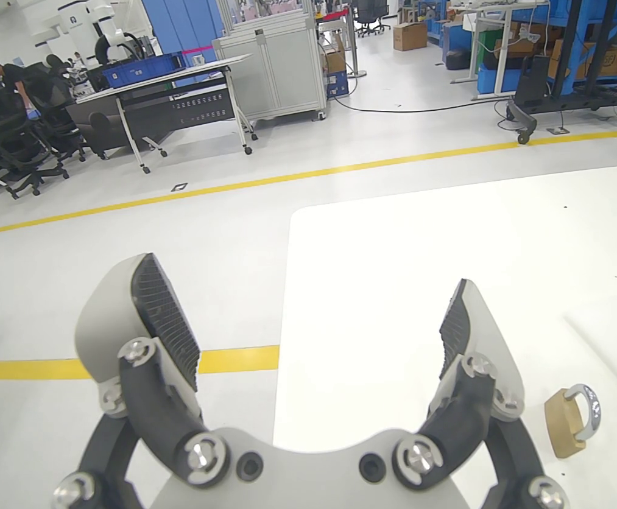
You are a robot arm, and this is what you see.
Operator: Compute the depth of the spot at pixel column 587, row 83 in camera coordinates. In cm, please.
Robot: 211.0cm from the camera.
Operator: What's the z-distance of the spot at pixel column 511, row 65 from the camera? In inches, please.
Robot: Close to 105.7in.
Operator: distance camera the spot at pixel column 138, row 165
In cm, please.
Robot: I'd estimate 301.9cm.
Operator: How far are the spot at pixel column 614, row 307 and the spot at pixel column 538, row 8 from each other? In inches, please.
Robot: I get 133.2in.
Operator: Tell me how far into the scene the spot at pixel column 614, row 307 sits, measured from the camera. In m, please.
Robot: Somewhere near 0.279m.
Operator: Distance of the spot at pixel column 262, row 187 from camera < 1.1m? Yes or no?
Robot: No.
